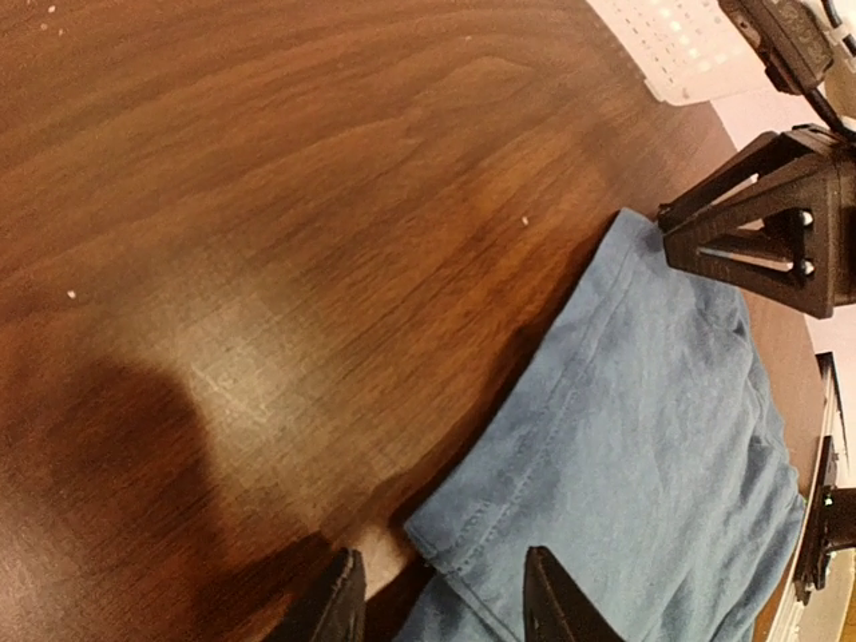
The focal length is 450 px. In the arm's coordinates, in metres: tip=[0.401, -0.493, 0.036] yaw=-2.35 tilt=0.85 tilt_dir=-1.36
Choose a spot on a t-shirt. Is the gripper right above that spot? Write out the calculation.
T-shirt: at (669, 443)
Going straight down, the gripper lands at: (394, 546)
Gap right in the image ≈ 0.120 m
Gap up in the image ≈ 0.027 m
Image right, in the arm's axes = (cos(yaw), sin(yaw)) = (cos(-2.35), sin(-2.35)) = (-0.703, -0.711)
Image up, in the arm's axes = (-sin(yaw), cos(yaw)) = (0.711, -0.703)
Move = gap right × image right + gap up × image up = 0.120 × (-0.703, -0.711) + 0.027 × (0.711, -0.703) = (-0.065, -0.104) m
Goal = tip + move = (0.401, -0.493) + (-0.065, -0.104) = (0.336, -0.597) m
Length of the move = √((-0.065)² + (-0.104)²) = 0.123 m
Lined up (within 0.02 m)? 0.123 ≥ 0.02, so no
